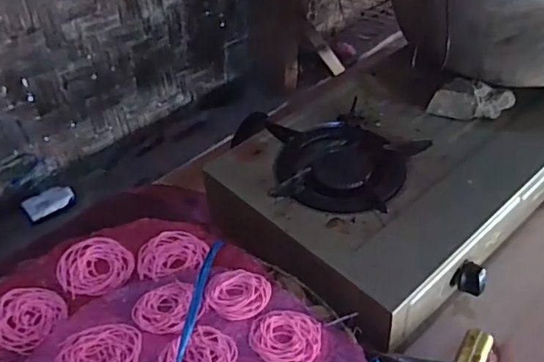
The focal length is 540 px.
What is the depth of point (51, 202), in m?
0.93
